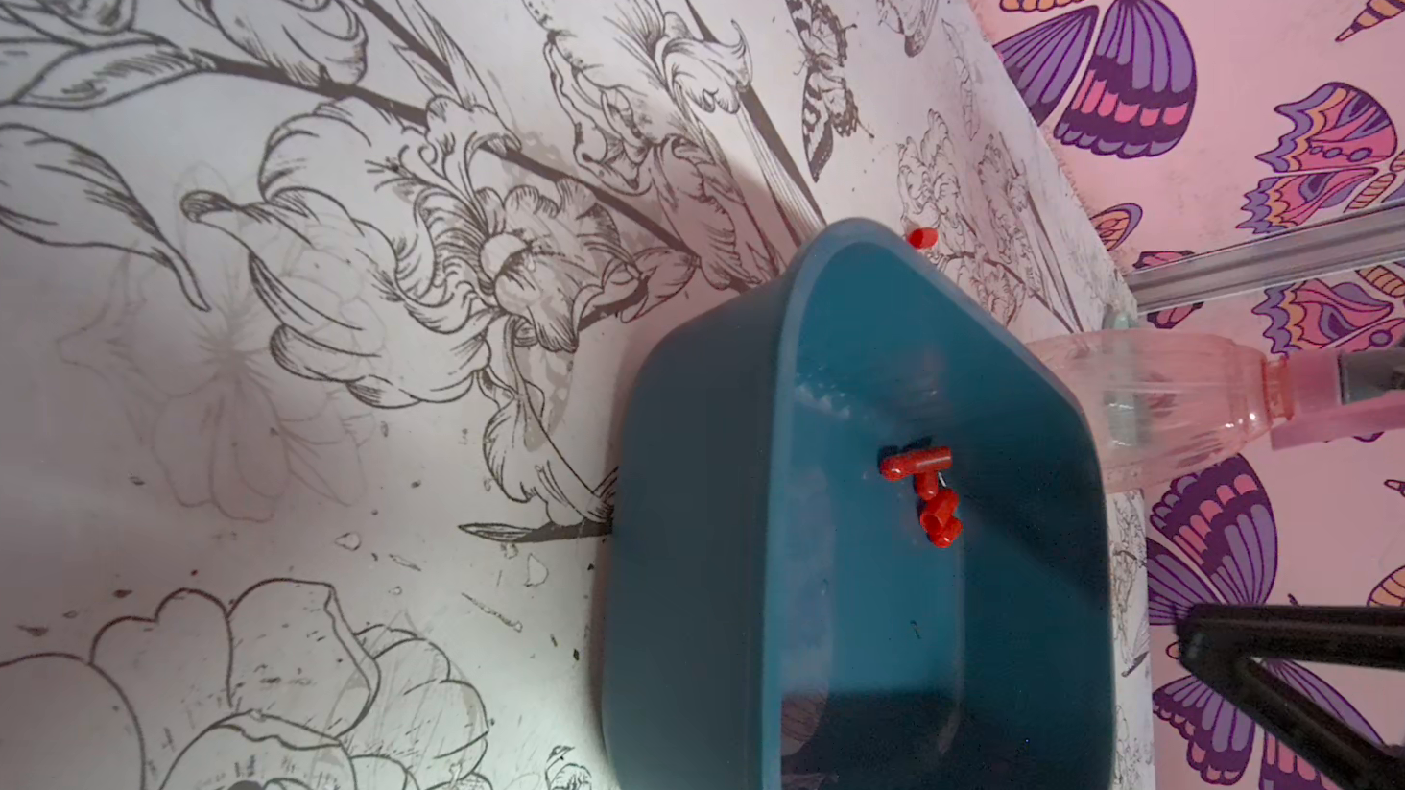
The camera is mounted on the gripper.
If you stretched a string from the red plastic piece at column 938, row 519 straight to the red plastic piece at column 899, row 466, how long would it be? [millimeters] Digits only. 32
